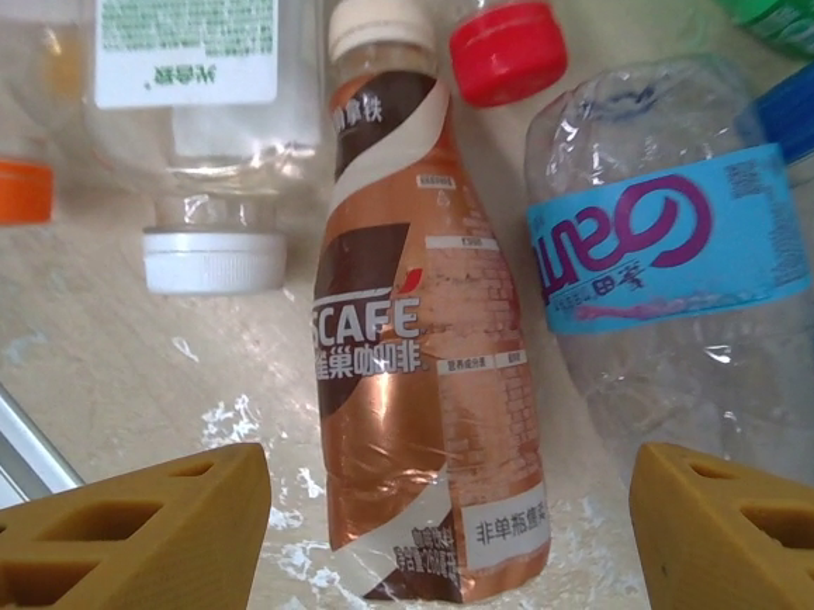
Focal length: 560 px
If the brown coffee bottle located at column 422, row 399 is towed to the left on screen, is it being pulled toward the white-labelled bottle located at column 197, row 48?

Yes.

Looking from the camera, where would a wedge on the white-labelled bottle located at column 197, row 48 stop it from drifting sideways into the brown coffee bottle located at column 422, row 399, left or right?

Right.

